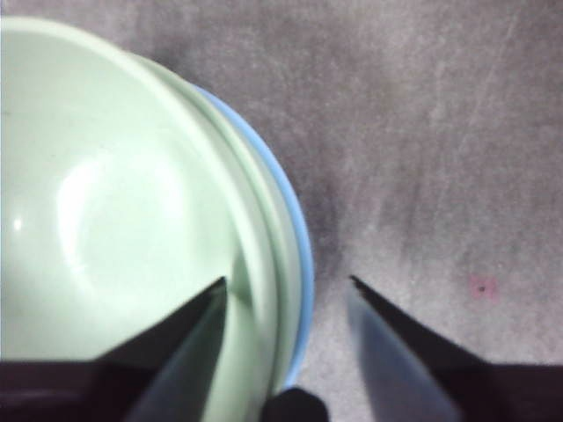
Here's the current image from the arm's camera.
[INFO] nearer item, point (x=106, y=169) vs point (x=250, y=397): Point (x=250, y=397)
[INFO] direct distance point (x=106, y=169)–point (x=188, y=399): 3.6 inches
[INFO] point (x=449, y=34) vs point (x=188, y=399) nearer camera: Point (x=188, y=399)
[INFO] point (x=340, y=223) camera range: 6.6 inches
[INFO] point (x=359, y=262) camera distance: 6.5 inches
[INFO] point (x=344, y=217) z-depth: 6.6 inches
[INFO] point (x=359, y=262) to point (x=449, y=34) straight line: 3.8 inches
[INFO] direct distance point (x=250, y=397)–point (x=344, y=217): 3.4 inches
